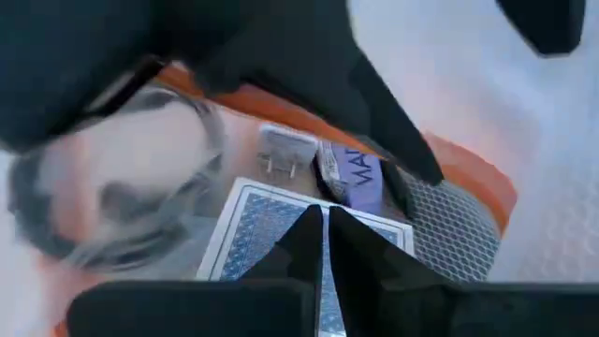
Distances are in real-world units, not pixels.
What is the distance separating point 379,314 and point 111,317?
0.149 ft

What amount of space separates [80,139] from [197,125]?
56 millimetres

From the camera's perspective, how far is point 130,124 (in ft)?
0.515

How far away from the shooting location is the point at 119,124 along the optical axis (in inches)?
6.11

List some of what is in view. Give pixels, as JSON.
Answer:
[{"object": "blue card box", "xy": [257, 225]}]

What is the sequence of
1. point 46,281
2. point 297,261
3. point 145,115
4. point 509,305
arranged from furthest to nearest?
point 145,115 > point 46,281 > point 297,261 > point 509,305

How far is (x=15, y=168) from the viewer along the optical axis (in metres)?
0.131

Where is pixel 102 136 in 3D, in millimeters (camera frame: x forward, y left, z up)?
(150, 98, 17)

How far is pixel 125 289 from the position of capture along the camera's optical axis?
0.033m

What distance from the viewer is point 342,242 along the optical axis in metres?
0.082

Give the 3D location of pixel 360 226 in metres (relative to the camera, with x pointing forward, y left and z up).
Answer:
(0.085, -0.018, -0.016)

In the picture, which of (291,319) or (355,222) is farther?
(355,222)

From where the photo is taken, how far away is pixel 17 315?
102 mm

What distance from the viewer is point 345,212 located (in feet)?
0.314

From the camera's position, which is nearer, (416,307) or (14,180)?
(416,307)

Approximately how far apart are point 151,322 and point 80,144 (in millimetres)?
145

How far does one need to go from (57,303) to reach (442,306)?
129 millimetres

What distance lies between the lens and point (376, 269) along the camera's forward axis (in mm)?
62
